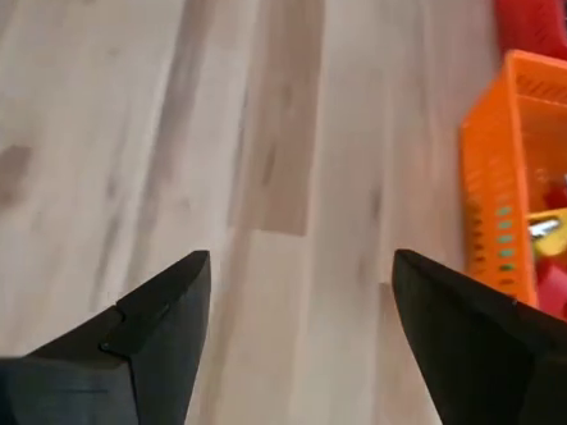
Prompt: Could you tell me the side and height adjustment to line the gripper up with the orange basket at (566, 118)? Roughly is fine. Answer in a sentence.
Response: Getting the TCP in line with the orange basket takes 177 mm to the right and 10 mm up.

Prompt: If the hand keeps moving straight where it points, how far until the fingertips are level with the orange basket? Roughly is fine. Answer in a sentence.
Response: Projected onto the approach axis, the distance from the fingertips to the orange basket comes to 165 mm.

